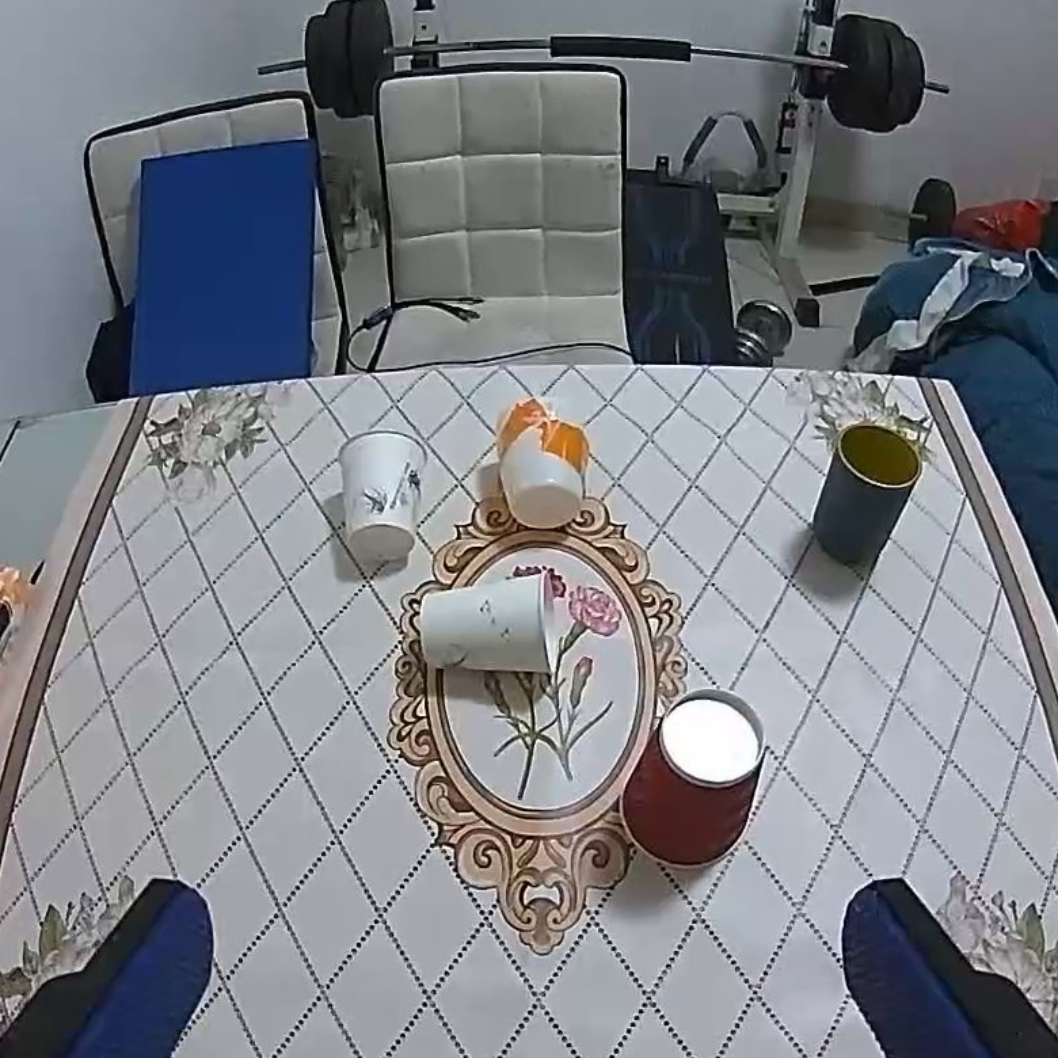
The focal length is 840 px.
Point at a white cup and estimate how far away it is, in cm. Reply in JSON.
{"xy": [379, 491], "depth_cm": 64.9}
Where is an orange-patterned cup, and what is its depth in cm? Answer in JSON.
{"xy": [541, 461], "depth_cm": 65.0}
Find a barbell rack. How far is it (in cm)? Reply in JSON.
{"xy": [600, 48], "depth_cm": 163.6}
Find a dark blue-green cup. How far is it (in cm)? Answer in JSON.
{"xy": [867, 495], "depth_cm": 59.7}
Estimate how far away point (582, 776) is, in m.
0.58
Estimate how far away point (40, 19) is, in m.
0.84
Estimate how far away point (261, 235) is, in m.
1.15
